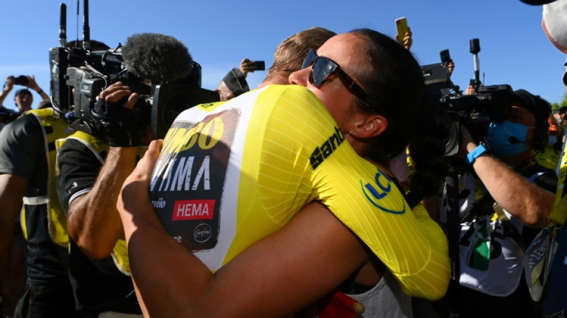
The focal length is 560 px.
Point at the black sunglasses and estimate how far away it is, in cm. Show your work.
Location: (329, 70)
Endpoints: (305, 58), (369, 98)
Span in pixels = √((369 − 305)² + (98 − 58)²) = 75 px
True span ≈ 15.4 cm
Depth = focal length × true span ÷ span in pixels = 560 × 15.4 ÷ 75 = 115.0 cm
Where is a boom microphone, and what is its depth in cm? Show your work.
Location: (157, 57)
Endpoints: (121, 49), (192, 65)
Span in pixels = √((192 − 121)² + (65 − 49)²) = 73 px
True span ≈ 23.5 cm
Depth = focal length × true span ÷ span in pixels = 560 × 23.5 ÷ 73 = 180.3 cm
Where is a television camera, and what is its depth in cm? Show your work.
Location: (468, 104)
Endpoints: (433, 64), (488, 124)
Span in pixels = √((488 − 433)² + (124 − 64)²) = 81 px
True span ≈ 31.1 cm
Depth = focal length × true span ÷ span in pixels = 560 × 31.1 ÷ 81 = 215.0 cm
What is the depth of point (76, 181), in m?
1.716
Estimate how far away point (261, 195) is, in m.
0.909
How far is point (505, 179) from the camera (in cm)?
189.2
